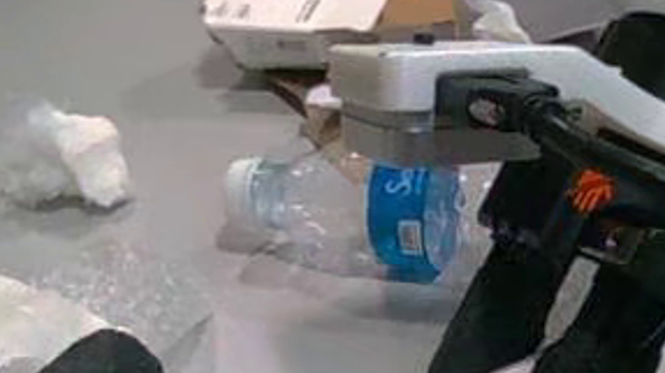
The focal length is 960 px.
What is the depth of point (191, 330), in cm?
35.1
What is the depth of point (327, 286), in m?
0.366
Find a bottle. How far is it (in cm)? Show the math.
Pixel: (344, 214)
Edges: (225, 197), (462, 227)
Size in the image = √((462 - 225)² + (227 - 197)²) = 239 px
True size ≈ 9.4 cm
Distance = focal length × true size / size in the image = 960 × 9.4 / 239 = 37.8 cm
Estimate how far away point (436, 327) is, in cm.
33.7
